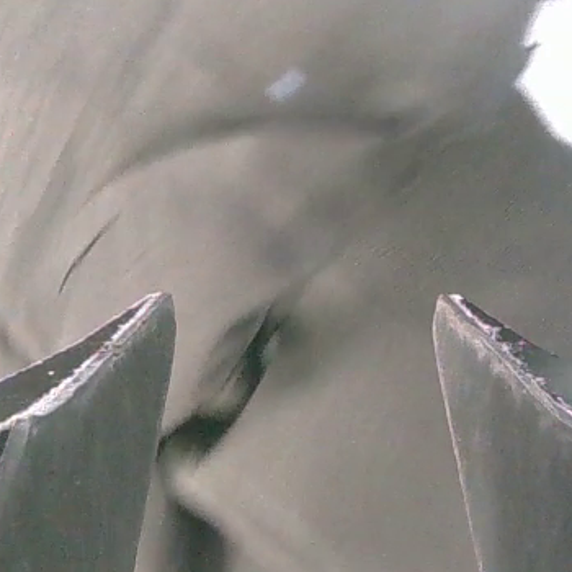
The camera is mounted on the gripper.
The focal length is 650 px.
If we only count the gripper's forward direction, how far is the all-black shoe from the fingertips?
I don't see any all-black shoe in this image.

